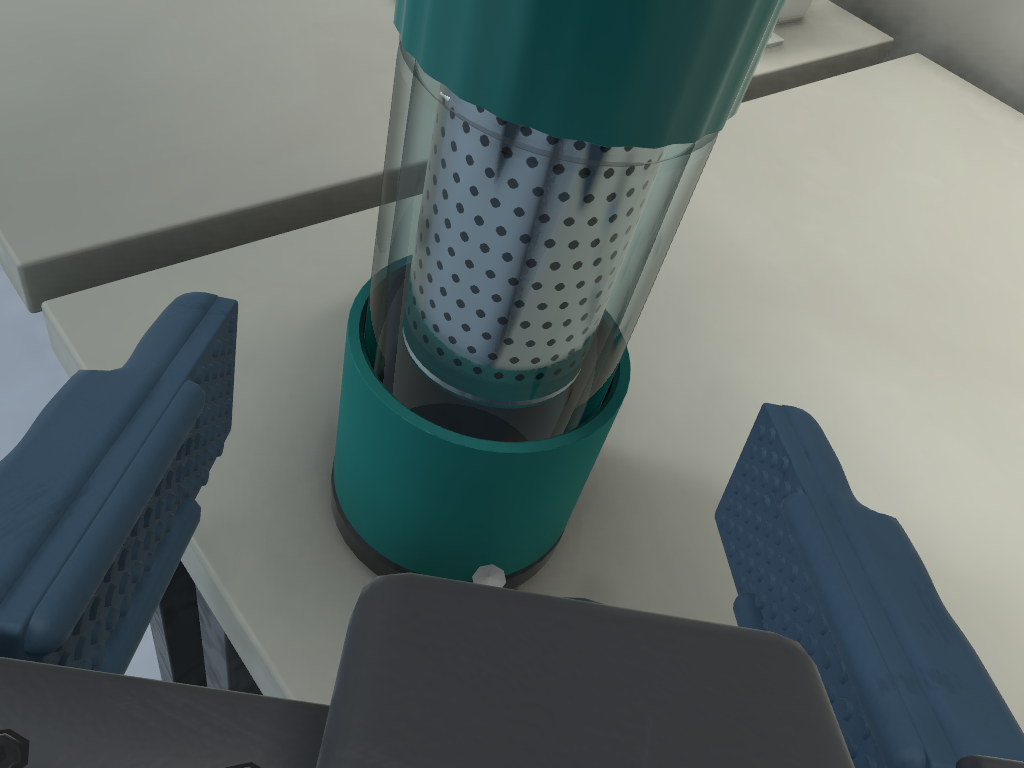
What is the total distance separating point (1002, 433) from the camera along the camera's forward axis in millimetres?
355

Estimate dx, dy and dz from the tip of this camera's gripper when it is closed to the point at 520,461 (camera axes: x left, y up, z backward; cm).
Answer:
(-0.5, -1.3, -4.4)

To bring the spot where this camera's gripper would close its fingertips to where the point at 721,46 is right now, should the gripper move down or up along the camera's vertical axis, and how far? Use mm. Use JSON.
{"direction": "up", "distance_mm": 60}

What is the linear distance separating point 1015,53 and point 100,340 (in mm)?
631

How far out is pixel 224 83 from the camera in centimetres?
41.0

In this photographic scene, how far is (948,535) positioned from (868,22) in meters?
0.517

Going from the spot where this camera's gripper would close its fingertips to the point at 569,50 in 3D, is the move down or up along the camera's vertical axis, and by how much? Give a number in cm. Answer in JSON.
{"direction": "up", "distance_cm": 5.7}

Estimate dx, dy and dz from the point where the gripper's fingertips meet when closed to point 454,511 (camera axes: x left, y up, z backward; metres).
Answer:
(0.011, -0.027, -0.058)

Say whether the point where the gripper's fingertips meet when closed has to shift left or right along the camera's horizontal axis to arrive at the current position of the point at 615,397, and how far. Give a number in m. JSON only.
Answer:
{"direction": "right", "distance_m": 0.030}

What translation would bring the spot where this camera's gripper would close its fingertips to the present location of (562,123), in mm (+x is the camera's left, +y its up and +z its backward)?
(-12, 49, 18)

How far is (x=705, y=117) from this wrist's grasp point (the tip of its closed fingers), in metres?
0.065

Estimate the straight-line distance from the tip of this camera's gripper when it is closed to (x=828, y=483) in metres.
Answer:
0.059

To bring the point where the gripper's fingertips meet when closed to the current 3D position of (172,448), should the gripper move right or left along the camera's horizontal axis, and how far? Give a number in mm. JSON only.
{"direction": "left", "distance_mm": 42}

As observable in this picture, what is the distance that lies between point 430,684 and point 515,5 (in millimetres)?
111

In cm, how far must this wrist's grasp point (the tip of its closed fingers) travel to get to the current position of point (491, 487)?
5.4

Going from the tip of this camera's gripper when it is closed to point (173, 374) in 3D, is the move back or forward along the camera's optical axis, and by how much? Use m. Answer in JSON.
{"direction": "back", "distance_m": 0.035}

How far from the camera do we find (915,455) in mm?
334

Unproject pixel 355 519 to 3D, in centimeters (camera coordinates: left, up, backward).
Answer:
(4.5, -3.9, -24.2)

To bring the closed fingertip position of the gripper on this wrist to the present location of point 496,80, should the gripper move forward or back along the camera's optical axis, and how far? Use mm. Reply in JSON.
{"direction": "back", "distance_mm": 20}

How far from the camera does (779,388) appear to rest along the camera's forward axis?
13.56 inches
